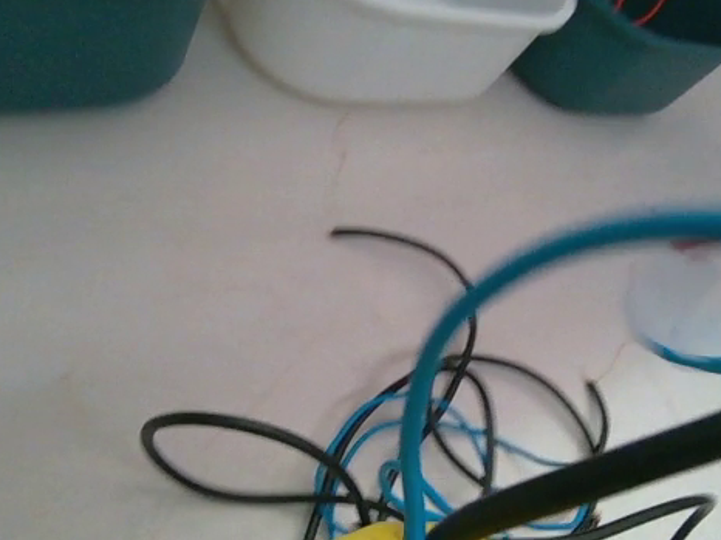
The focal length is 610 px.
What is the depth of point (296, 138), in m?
0.252
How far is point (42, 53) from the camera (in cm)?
17.3
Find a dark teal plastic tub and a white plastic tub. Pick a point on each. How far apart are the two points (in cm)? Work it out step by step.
Dark teal plastic tub: at (602, 65), depth ≈ 31.9 cm
White plastic tub: at (341, 28), depth ≈ 22.5 cm
Gap in the image plane ≈ 13.2 cm
Depth gap = 31.9 − 22.5 = 9.4 cm
Distance = √(gap in the image plane² + depth gap²) = √(13.2² + 9.4²) = 16.2 cm
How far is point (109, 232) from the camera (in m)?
0.197
